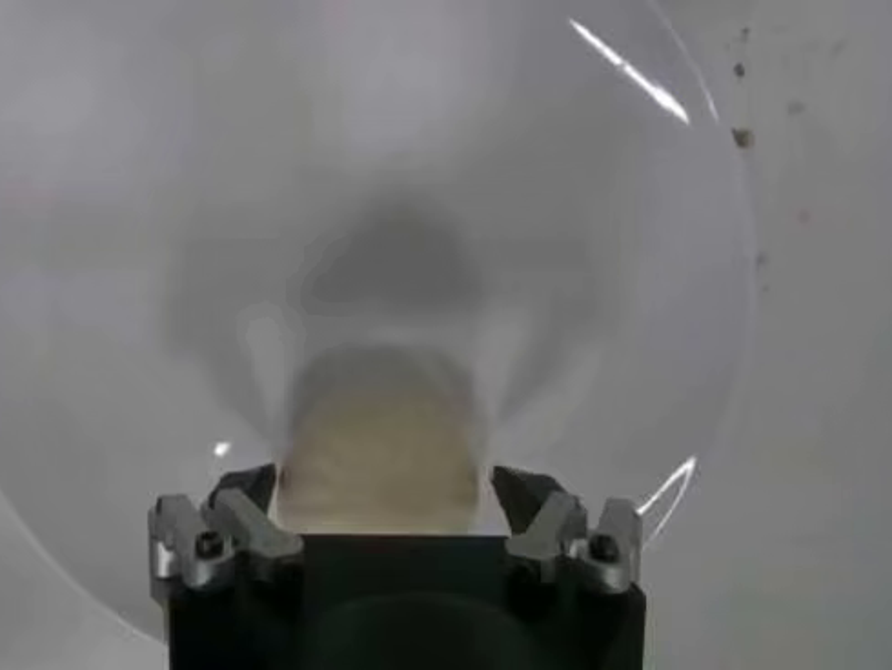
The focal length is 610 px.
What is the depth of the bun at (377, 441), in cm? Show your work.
Real span ≈ 8.5 cm
Opposite edges: (288, 441), (483, 441)
Apparent span = 483 - 288 = 195 px
Depth = focal length · real span / apparent span = 610 · 8.5 / 195 = 26.6 cm
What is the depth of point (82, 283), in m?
0.237
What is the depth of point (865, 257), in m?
0.277
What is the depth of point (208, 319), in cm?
24.7
